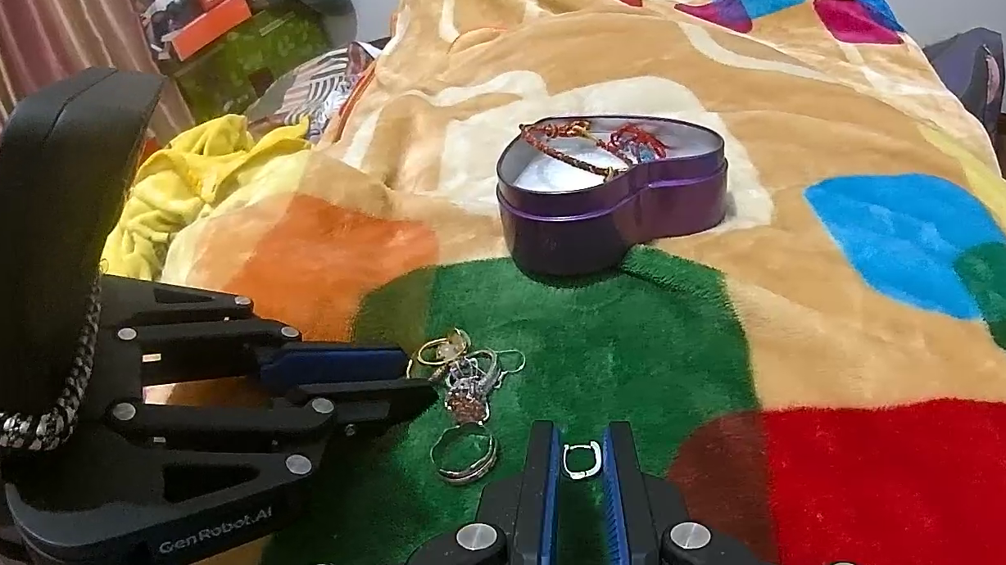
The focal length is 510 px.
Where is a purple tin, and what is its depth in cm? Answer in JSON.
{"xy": [571, 221], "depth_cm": 18.0}
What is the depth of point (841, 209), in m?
0.204
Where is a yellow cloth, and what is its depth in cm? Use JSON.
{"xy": [184, 180], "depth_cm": 53.5}
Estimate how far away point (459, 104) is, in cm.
34.3
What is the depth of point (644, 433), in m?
0.146
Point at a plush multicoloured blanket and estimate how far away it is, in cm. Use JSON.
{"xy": [876, 368], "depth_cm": 13.5}
